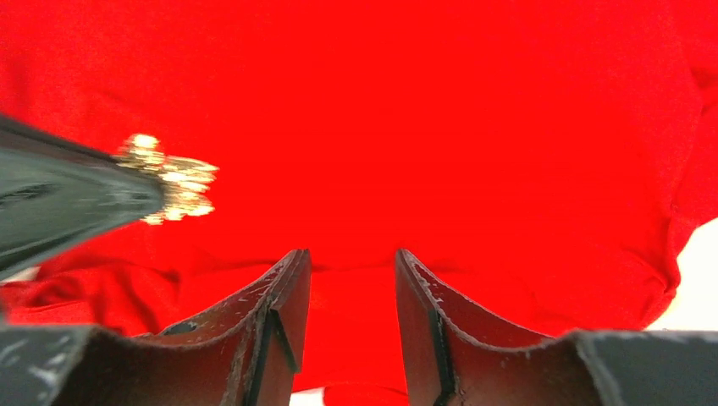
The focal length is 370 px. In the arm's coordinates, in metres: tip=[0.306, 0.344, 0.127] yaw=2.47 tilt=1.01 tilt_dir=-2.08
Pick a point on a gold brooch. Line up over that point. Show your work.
Gold brooch: pixel (185, 173)
Spot straight below the gripper: (388, 253)
Error right in the image ≈ -0.061 m
Error up in the image ≈ 0.032 m
Image right, in the arm's axes = (cos(yaw), sin(yaw)) = (cos(2.47), sin(2.47)) = (-0.783, 0.622)
Image up, in the arm's axes = (-sin(yaw), cos(yaw)) = (-0.622, -0.783)
Move = error right * image right + error up * image up = -0.061 * (-0.783, 0.622) + 0.032 * (-0.622, -0.783) = (0.028, -0.063) m
New position = tip + move = (0.306, 0.344) + (0.028, -0.063) = (0.334, 0.281) m
Distance to move = sqrt(0.028^2 + (-0.063)^2) = 0.069 m
Lined up already (within 0.02 m)? 0.069 >= 0.02, so no
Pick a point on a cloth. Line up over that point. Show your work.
Cloth: pixel (477, 133)
Spot straight below the gripper: (388, 253)
Error right in the image ≈ 0.058 m
Error up in the image ≈ 0.078 m
Image right, in the arm's axes = (cos(yaw), sin(yaw)) = (cos(2.47), sin(2.47)) = (-0.783, 0.622)
Image up, in the arm's axes = (-sin(yaw), cos(yaw)) = (-0.622, -0.783)
Move = error right * image right + error up * image up = 0.058 * (-0.783, 0.622) + 0.078 * (-0.622, -0.783) = (-0.094, -0.025) m
New position = tip + move = (0.306, 0.344) + (-0.094, -0.025) = (0.212, 0.319) m
Distance to move = sqrt((-0.094)^2 + (-0.025)^2) = 0.097 m
Lined up already (within 0.02 m)? 0.097 >= 0.02, so no
